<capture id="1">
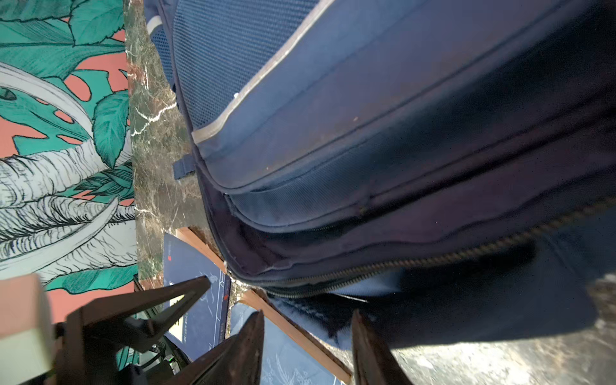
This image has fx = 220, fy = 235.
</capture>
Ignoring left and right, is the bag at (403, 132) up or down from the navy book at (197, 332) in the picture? Up
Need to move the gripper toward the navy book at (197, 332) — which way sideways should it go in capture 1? Left
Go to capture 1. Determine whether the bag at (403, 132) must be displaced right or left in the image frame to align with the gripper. Left
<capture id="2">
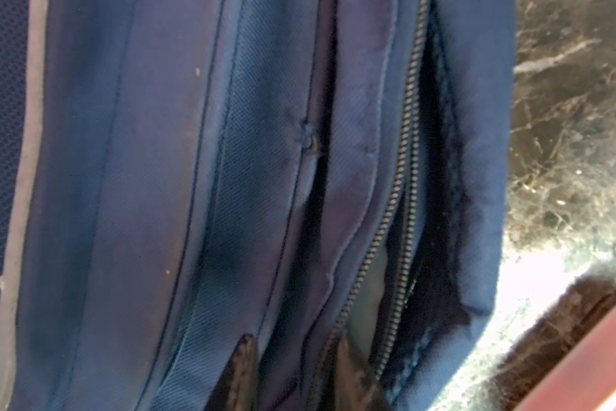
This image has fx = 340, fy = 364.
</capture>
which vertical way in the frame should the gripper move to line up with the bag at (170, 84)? Up
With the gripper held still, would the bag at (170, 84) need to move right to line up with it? Yep
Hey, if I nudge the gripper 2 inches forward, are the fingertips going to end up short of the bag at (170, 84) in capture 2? Nope
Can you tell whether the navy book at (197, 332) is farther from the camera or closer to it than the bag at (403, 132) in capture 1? Farther
